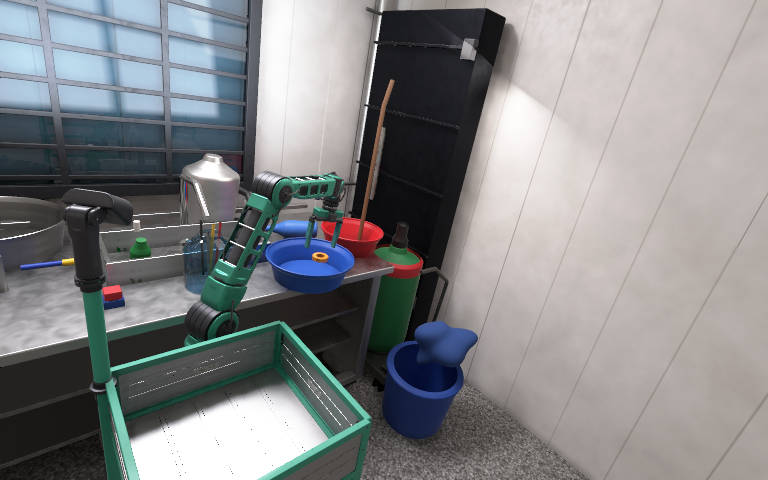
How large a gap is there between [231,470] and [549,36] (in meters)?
2.231

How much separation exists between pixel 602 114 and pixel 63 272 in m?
2.395

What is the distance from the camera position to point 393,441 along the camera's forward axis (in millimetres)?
2029

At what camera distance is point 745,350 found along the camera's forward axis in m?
1.498

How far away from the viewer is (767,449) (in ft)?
4.869

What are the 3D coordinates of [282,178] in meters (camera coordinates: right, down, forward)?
(-0.319, -0.194, 1.182)

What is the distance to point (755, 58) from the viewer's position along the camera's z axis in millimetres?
1382

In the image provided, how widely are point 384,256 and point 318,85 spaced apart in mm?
1243

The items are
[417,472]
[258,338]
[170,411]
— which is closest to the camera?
[170,411]

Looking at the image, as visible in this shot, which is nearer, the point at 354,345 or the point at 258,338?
the point at 258,338

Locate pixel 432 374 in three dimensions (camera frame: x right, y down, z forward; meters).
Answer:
(0.298, 0.826, 2.305)

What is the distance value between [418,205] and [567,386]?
4.382 feet

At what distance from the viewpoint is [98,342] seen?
82.0 cm

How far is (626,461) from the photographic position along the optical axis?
187.7 centimetres

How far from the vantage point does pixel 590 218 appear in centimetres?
186.7

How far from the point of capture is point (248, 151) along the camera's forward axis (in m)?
2.326

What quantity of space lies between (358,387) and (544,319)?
118.6 cm

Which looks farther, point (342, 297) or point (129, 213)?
point (342, 297)

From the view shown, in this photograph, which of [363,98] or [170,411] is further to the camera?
[363,98]

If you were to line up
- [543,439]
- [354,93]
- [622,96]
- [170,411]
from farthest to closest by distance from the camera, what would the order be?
[354,93]
[543,439]
[622,96]
[170,411]

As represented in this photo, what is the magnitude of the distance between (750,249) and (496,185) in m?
1.140

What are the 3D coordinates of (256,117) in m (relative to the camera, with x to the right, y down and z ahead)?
(-0.773, -0.743, 2.277)

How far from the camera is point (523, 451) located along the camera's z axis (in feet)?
6.954
